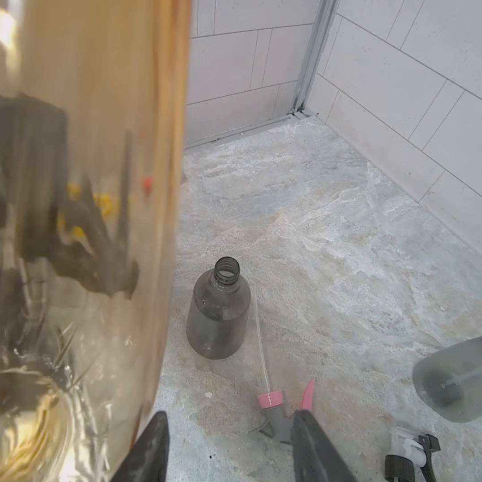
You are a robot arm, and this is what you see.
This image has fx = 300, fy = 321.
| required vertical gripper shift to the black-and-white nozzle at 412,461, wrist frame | down by 29.7 cm |
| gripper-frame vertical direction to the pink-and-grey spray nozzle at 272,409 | down |
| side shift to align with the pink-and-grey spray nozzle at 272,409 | right by 5.0 cm |
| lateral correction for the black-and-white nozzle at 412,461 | right by 22.6 cm |
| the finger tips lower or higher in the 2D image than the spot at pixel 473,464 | higher |
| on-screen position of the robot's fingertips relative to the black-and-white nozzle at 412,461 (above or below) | above |
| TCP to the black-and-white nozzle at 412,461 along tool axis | 16.8 cm |
